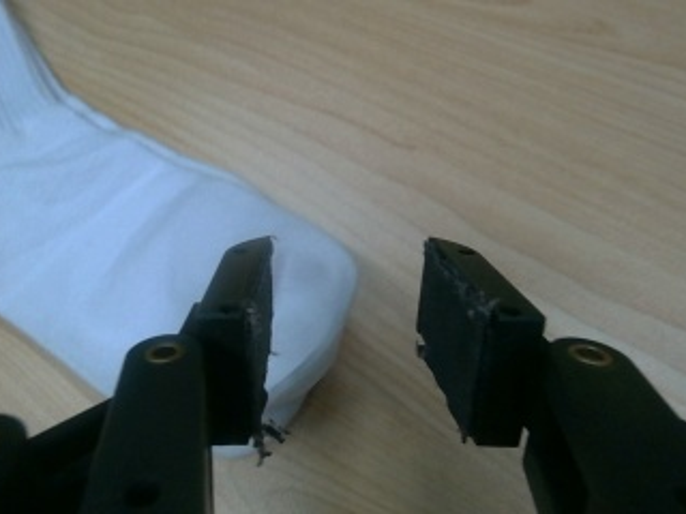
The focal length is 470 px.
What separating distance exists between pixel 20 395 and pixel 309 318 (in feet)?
0.342

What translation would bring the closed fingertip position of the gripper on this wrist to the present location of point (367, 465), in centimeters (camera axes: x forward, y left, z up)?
(2.8, -0.8, -5.6)

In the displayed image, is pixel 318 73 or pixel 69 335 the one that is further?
pixel 318 73

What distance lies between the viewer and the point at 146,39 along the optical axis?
0.214 m

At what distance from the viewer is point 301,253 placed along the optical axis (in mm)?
162

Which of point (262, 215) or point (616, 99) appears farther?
point (616, 99)

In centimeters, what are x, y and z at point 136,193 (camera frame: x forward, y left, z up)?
(17.5, 8.1, 2.5)

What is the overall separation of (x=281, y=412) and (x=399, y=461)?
38 mm

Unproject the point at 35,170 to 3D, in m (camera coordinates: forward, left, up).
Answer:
(0.180, 0.126, 0.036)

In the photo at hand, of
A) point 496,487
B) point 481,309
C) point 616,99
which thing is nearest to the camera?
point 481,309

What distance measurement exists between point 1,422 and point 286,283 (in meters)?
0.105

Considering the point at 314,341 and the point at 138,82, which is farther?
the point at 138,82

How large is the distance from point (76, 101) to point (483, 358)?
0.204 m

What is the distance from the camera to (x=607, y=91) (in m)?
0.193

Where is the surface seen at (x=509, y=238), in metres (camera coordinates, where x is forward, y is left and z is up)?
(0.169, -0.058, 0.006)

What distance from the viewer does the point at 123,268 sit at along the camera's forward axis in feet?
0.534

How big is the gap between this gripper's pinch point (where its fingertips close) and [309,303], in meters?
0.039

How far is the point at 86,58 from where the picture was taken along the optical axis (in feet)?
0.694

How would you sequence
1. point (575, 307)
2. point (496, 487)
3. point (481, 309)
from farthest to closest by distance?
point (575, 307)
point (496, 487)
point (481, 309)

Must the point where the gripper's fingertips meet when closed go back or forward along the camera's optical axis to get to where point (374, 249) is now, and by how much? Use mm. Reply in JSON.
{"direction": "forward", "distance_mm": 56}

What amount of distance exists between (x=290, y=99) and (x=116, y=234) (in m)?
0.090

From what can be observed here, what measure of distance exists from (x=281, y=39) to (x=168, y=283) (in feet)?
0.410

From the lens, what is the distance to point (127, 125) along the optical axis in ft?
0.638

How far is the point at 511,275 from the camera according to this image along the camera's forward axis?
16.3cm

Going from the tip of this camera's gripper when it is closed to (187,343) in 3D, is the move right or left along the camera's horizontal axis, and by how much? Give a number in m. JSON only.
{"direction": "left", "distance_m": 0.022}

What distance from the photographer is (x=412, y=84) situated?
0.197 meters

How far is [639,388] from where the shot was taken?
2.54 inches
